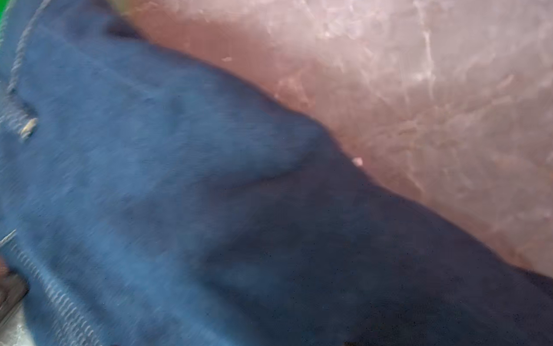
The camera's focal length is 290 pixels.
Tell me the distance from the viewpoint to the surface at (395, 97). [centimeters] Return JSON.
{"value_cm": 16.2}

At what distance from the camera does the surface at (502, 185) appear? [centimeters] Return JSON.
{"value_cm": 14.6}

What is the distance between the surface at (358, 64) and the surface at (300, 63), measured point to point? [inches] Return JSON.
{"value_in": 1.2}

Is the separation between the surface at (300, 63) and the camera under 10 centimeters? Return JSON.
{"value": false}

